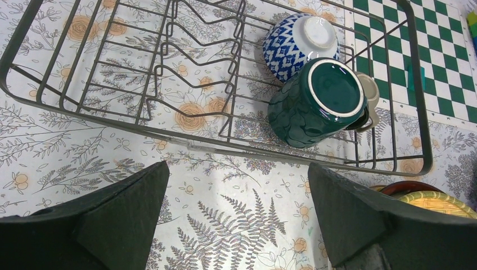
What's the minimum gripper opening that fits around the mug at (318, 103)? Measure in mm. Maybe 78 millimeters.
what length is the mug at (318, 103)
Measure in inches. around 4.6 inches
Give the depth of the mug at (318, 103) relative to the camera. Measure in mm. About 244 millimeters.
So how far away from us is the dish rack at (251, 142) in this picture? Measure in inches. Roughly 13.1 inches.
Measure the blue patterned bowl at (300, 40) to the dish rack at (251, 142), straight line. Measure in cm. Approximately 14.7 centimeters.
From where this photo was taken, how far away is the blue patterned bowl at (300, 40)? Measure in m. It's about 0.312 meters away.
